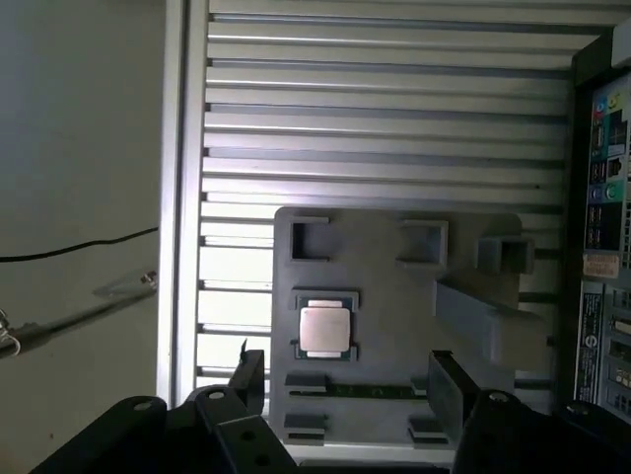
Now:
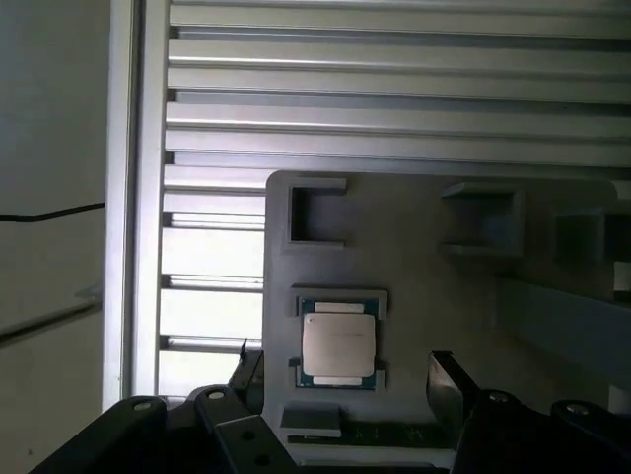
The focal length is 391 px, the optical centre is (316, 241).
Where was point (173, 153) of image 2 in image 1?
[207, 193]
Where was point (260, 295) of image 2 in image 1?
[270, 295]
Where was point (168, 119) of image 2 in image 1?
[203, 169]
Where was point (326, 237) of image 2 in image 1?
[317, 254]
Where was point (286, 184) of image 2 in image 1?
[288, 220]
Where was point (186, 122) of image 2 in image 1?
[217, 171]
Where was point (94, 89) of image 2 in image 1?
[112, 101]
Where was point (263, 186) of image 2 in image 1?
[272, 217]
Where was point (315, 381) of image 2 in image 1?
[309, 354]
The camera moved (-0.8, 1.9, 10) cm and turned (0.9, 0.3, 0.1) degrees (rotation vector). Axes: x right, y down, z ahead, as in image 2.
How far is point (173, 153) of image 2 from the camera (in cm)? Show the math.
Same point in image 1: (207, 193)
Lens distortion: small
Without the rotation = (207, 193) rotated by (-0.9, -0.3, -0.1) degrees = (205, 199)
Disparity in y = 199 − 153 = 46 px
Pixels from centre = 199 − 241 = -42 px
Depth = (focal length × move down − pixels from centre × move ahead) ÷ disparity = (391 × 1.9 − (-42) × 10) ÷ 46 = (742.9 − (-420)) ÷ 46 = 1162.9 ÷ 46 = 25.3 cm
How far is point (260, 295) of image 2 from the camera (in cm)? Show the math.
Same point in image 1: (270, 295)
Lens distortion: small
Without the rotation = (270, 295) rotated by (-0.9, -0.3, -0.1) degrees = (268, 301)
Disparity in x = 268 − 260 = 8 px, too small to triangulate
Depth by eye ≈ 24.9 cm
